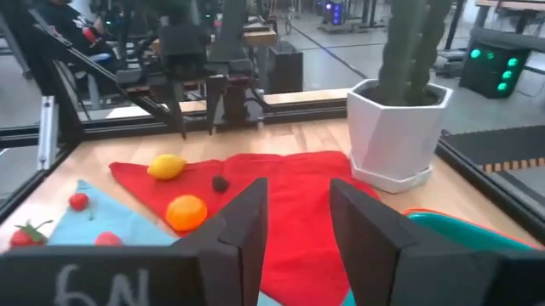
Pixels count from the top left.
Do we move right or left to line up with the red strawberry at [112, 238]?
Left
how far is the red strawberry at [112, 238] in front of gripper along the direction its pointing
Give it in centimeters.
18.2 cm
What depth does the camera see the lemon at [165, 168] at in centimeters?
45.5 cm
What vertical jog, in the end effector's frame, puts the fingertips in line with the red strawberry at [112, 238] in centimeters?
Down: 16.4 cm
lateral offset of the lemon at [165, 168] from the gripper fingers in centimeters?
Left: 18.6 cm
